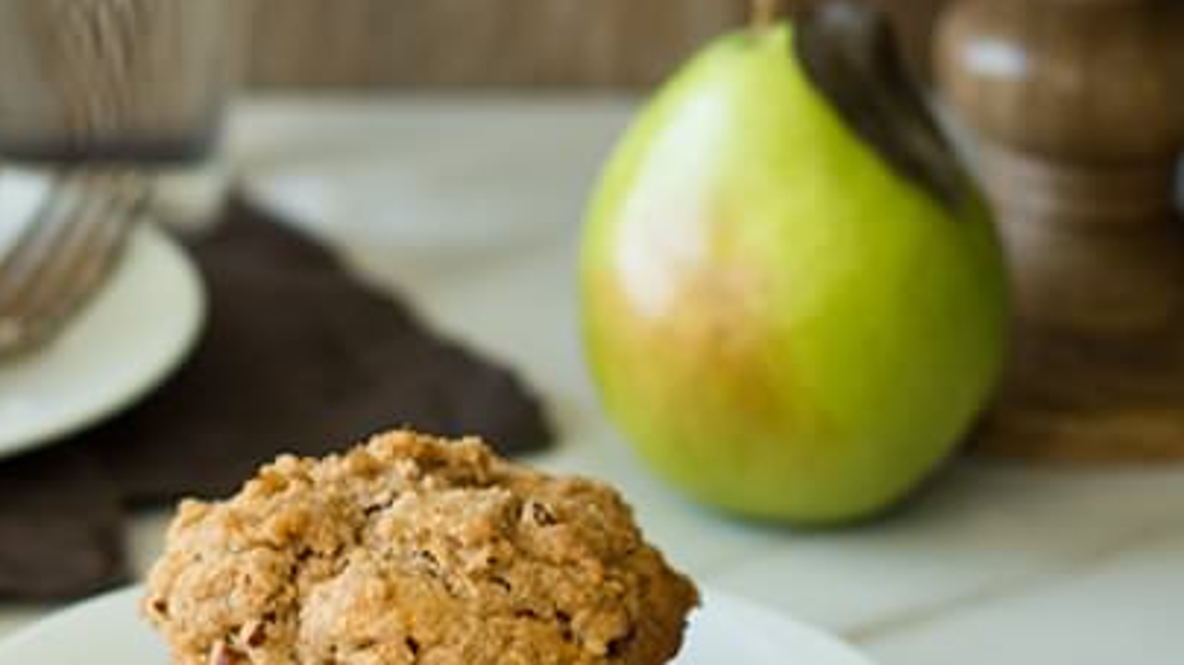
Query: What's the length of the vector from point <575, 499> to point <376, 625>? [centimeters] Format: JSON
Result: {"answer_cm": 4.5}
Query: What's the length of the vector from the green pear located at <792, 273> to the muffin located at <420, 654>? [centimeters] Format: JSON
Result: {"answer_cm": 15.4}
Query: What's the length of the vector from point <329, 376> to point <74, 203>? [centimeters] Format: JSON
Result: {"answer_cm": 7.6}
